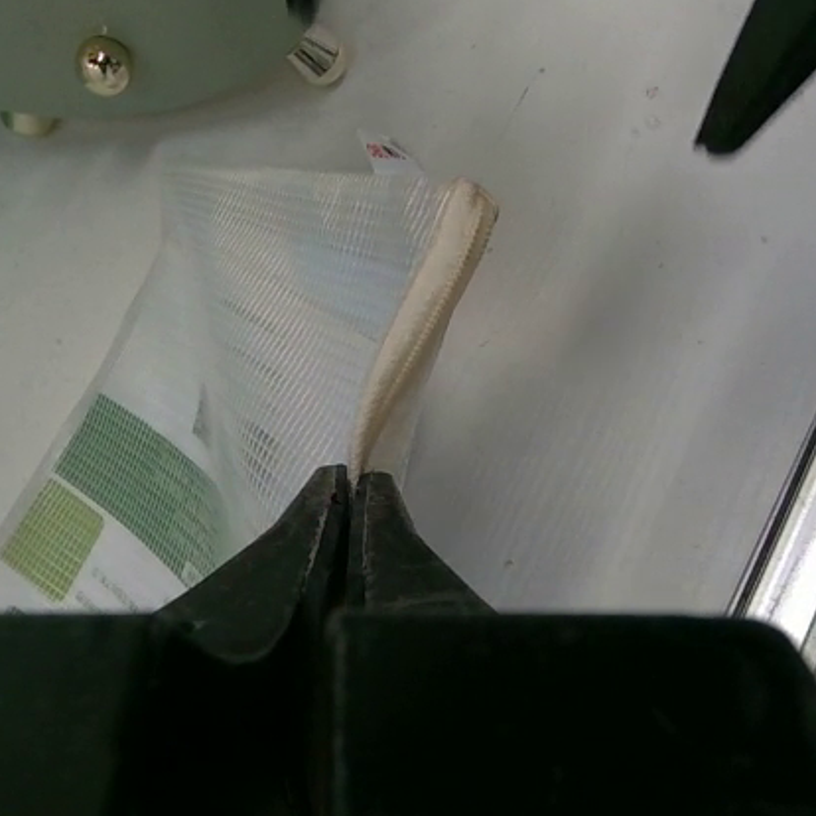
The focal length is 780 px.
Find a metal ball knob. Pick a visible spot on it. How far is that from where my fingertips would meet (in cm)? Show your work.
Where the fingertips would meet: pixel (355, 488), depth ≈ 14.9 cm
Metal ball knob: pixel (103, 58), depth ≈ 31.3 cm
Forward = object depth - fingertip depth = 31.3 - 14.9 = 16.4 cm
Right of the fingertips ≈ -10.9 cm
Down from the fingertips ≈ -15.6 cm
Total distance = √(forward² + right² + down²) = √(16.4² + (-10.9)² + (-15.6)²) = 25.1 cm
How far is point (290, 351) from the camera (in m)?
0.263
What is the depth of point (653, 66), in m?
0.325
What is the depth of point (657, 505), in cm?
26.8
